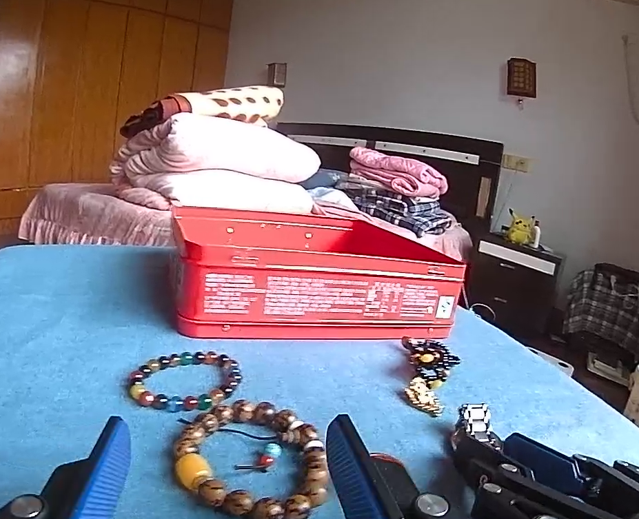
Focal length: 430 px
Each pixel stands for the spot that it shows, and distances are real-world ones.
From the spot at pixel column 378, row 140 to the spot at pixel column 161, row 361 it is 9.8 feet.
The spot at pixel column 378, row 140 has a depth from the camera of 9.9 feet.
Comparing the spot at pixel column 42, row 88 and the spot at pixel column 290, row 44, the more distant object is the spot at pixel column 290, row 44.
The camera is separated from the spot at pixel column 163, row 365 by 0.8 feet.
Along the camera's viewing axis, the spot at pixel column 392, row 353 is 1.0 feet out.
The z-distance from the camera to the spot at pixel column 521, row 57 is 7.6 feet.
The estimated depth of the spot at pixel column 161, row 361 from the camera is 0.8 feet.
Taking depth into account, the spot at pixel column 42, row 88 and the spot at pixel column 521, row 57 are 11.5 feet apart.
